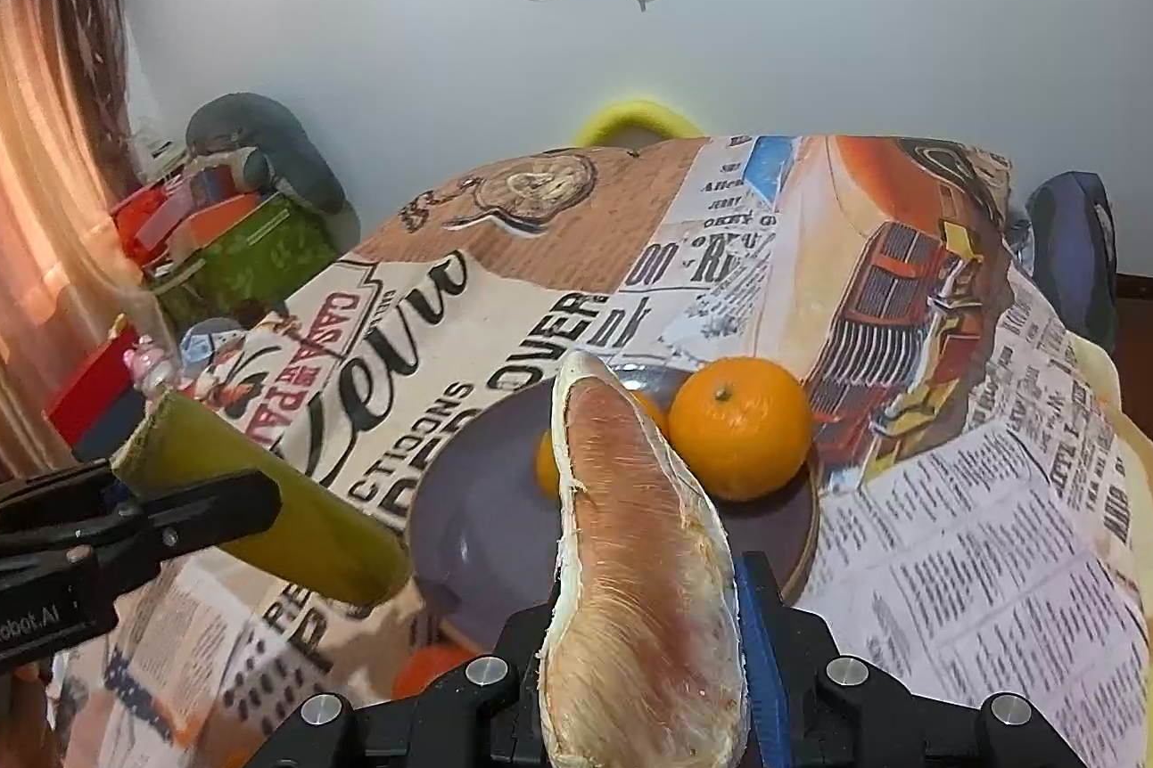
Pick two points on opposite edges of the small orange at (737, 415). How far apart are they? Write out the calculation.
Actual span ~ 6.3 cm
Edge pixels: (702, 370), (788, 482)
Span in pixels = sqrt((788 - 702)**2 + (482 - 370)**2) = 141 px
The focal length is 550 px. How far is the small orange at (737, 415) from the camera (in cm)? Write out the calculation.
Distance from the camera = focal length * actual span / span in pixels = 550 * 6.3 / 141 = 24.6 cm
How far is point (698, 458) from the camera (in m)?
0.24
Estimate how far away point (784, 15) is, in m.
0.92
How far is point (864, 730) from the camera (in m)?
0.06
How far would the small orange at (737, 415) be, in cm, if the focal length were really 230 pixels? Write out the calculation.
Distance from the camera = focal length * actual span / span in pixels = 230 * 6.3 / 141 = 10.3 cm
